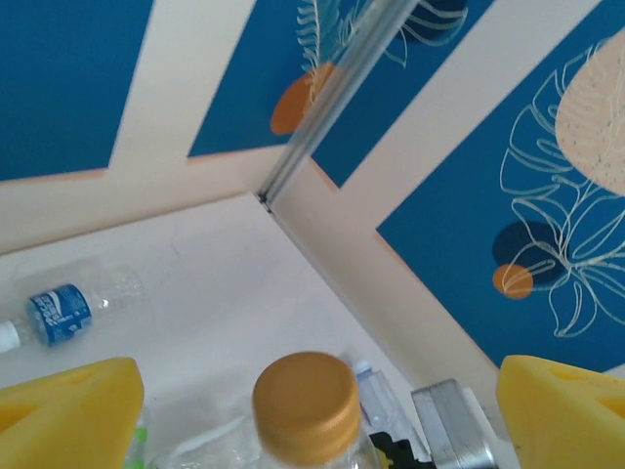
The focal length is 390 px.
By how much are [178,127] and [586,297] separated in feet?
2.16

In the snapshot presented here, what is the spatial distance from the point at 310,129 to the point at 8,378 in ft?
2.00

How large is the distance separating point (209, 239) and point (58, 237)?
23.1cm

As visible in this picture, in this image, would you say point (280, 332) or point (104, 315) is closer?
point (104, 315)

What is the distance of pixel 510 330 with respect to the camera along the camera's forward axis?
2.178 ft

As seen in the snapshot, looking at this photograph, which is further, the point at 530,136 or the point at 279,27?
the point at 530,136

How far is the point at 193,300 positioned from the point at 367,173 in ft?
1.30

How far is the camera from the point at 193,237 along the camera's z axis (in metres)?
0.68

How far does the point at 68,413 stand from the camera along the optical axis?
0.224 feet

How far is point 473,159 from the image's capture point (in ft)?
2.07

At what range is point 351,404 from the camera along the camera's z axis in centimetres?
13.6

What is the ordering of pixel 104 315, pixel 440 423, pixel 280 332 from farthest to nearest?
pixel 280 332, pixel 104 315, pixel 440 423

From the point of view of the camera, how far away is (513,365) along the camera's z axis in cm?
9.2

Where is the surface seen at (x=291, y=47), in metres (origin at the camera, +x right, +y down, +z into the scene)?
(-0.032, -0.274, 0.560)

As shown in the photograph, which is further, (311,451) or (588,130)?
(588,130)

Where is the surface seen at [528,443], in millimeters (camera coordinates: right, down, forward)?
(49, 47, 86)

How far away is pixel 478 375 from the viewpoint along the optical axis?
2.361 feet

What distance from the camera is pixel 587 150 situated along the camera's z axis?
539mm

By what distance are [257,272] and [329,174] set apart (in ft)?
0.84

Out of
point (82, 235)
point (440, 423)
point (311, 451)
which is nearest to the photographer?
point (311, 451)

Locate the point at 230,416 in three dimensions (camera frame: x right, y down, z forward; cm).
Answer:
(-11.1, 24.7, 51.6)

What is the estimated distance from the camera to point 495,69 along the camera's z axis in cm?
57.8

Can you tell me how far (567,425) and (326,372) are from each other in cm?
8.7
